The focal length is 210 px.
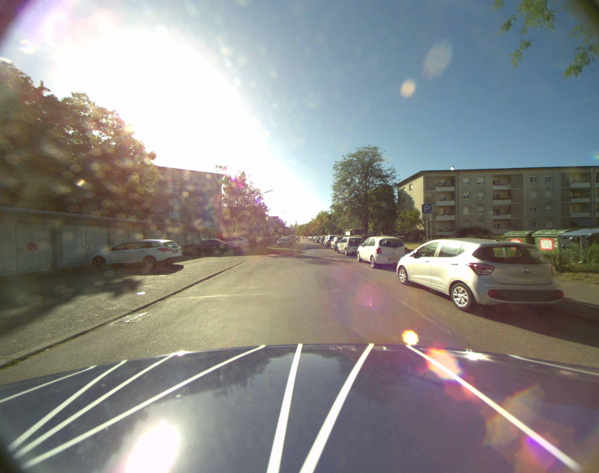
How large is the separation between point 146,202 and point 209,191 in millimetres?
19706

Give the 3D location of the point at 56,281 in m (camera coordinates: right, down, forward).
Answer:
(-9.79, 1.71, 8.42)

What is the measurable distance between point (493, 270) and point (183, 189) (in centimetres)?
5168

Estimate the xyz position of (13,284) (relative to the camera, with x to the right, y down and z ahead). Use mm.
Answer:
(-10627, 1676, 7774)

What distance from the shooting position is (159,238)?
17.8 m

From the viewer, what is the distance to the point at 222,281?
847 cm

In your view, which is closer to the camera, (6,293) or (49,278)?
(6,293)

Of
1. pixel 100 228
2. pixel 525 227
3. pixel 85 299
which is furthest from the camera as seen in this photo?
pixel 525 227

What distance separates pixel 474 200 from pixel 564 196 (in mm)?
16926

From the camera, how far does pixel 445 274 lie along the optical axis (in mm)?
4598

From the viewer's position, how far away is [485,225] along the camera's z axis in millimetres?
39182

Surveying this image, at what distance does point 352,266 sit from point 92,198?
86.2 ft

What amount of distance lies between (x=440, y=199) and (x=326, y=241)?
28227mm

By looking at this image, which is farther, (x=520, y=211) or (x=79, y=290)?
(x=520, y=211)

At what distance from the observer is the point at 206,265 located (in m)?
13.0

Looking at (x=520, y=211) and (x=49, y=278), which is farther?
(x=520, y=211)

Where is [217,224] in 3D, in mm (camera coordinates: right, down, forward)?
(-19392, -3270, 48877)

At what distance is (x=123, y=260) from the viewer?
11.1 metres

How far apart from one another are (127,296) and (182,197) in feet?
148

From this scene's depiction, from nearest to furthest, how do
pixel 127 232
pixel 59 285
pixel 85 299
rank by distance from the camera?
pixel 85 299 < pixel 59 285 < pixel 127 232

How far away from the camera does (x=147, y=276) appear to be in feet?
31.1

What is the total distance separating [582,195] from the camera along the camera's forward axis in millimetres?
39838

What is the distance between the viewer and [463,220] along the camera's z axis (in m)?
39.1
